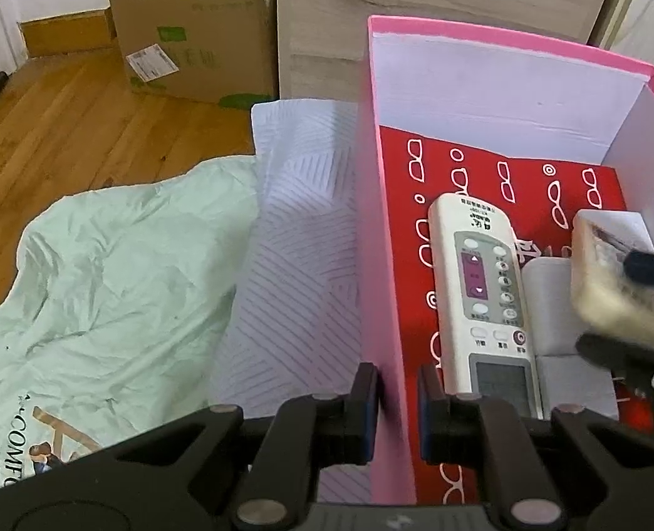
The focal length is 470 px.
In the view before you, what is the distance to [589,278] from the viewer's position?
17.2 cm

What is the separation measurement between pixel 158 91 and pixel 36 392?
0.655 m

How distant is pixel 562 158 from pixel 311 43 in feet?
1.518

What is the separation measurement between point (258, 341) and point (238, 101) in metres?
0.733

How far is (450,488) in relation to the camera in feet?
0.614

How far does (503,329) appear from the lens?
0.224 meters

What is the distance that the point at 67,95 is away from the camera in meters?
0.967

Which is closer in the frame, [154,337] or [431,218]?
[431,218]

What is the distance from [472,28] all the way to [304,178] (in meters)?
0.151

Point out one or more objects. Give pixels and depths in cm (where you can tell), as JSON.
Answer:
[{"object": "white box", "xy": [572, 332]}, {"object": "pink box", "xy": [384, 232]}, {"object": "striped white sheet", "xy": [297, 257], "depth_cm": 28.2}, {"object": "cardboard carton", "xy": [197, 44], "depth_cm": 77.0}, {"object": "white remote", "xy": [482, 307], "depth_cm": 22.7}, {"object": "mint cover", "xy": [96, 270], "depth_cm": 65.5}]

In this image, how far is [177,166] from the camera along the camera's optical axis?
32.44 inches

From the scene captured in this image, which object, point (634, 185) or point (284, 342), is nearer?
point (284, 342)

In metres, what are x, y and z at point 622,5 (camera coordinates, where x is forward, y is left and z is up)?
(0.467, -0.384, 0.358)

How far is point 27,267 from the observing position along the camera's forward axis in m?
0.595

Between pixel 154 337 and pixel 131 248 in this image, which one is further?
pixel 131 248

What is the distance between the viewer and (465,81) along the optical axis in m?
0.277

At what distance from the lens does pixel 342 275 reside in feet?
0.885

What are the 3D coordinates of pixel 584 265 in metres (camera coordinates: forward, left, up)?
(0.180, -0.110, 0.000)
